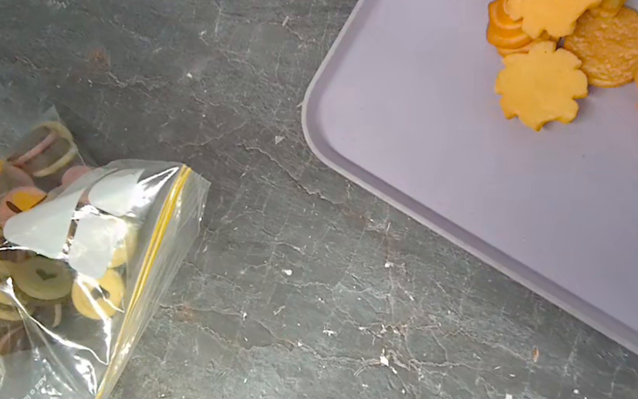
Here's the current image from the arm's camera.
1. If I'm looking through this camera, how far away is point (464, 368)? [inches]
~10.4 inches
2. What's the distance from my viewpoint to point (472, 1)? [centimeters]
~31.1 centimeters
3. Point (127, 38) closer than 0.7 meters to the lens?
Yes
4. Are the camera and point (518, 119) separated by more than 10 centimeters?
Yes
